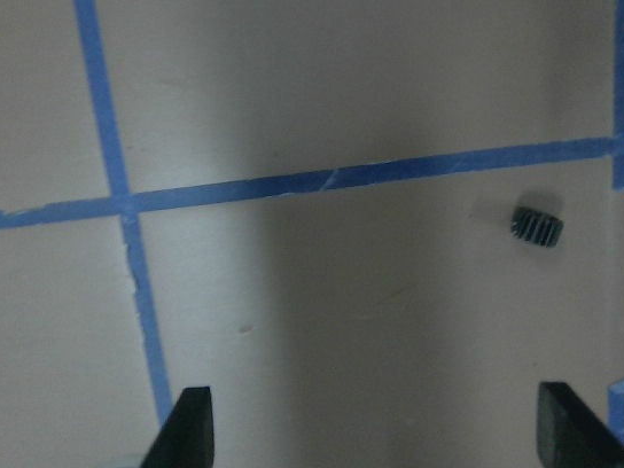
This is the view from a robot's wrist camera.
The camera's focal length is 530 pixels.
- Jaw opening for the small black toothed bearing gear?
- 2.4cm
- What is the depth value of the small black toothed bearing gear?
- 25.4cm
